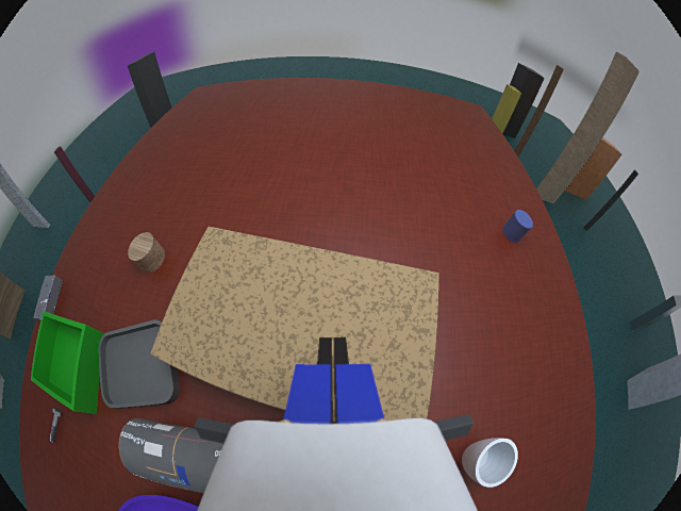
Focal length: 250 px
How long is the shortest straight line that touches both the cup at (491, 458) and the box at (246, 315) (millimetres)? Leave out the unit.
72
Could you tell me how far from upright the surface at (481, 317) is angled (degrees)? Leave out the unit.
90
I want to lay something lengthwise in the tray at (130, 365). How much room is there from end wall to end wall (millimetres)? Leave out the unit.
115
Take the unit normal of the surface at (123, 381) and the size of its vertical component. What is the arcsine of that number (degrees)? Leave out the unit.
90
